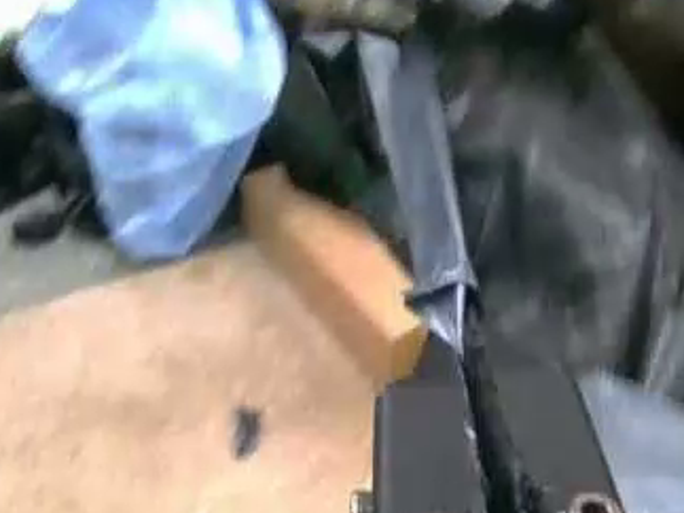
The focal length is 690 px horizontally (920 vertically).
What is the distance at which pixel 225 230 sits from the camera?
0.850m

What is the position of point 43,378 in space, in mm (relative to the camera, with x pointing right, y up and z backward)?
(-286, -89, -671)

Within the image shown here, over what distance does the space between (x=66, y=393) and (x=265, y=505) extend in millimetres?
217

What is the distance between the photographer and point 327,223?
786 millimetres

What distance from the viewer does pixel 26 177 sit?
876 mm

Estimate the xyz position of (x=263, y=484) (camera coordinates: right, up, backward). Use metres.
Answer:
(-0.069, -0.150, -0.598)

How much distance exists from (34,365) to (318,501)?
0.991 feet

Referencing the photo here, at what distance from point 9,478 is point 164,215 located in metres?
0.277

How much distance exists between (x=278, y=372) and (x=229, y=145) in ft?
0.624

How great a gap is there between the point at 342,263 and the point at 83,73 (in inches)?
12.02

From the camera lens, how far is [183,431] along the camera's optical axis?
0.635m

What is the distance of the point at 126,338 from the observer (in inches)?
28.27

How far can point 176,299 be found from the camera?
0.765 m

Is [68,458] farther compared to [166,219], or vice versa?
[166,219]

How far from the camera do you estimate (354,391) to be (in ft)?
2.270

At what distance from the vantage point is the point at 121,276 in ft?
2.594

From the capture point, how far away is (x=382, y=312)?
68.3 centimetres

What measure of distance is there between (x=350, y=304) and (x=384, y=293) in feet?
0.117

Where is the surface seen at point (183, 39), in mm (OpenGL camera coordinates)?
(-160, 162, -726)

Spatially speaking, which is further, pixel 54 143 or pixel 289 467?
pixel 54 143
